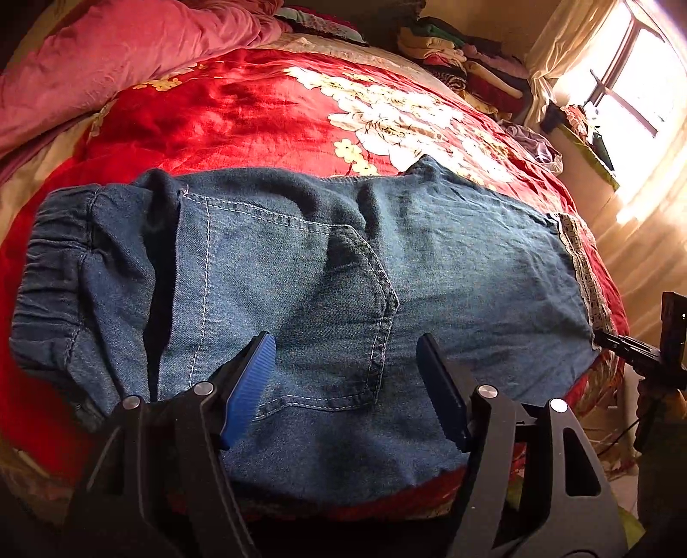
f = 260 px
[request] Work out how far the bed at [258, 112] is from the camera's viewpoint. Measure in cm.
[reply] Around 21.4 cm.
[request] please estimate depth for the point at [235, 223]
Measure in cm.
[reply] It's about 10.9 cm away.
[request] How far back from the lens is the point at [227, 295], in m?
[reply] It's about 0.098 m away.
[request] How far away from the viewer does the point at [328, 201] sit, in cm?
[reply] I'd say 14.2 cm.
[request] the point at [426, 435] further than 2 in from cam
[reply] yes
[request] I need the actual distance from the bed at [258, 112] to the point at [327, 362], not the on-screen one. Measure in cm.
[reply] Looks like 23.5 cm.
